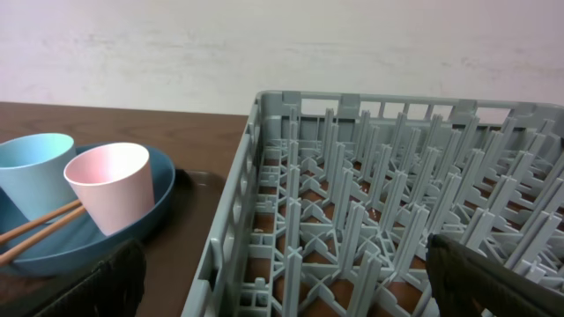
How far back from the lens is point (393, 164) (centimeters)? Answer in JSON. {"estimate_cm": 42.6}
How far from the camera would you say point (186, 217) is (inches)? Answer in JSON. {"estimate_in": 13.7}
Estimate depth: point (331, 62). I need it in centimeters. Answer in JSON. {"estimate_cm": 54.6}
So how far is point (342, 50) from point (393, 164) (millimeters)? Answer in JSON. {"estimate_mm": 242}
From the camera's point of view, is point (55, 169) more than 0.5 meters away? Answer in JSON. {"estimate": false}
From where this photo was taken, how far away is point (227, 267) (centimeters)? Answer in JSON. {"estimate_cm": 21.1}
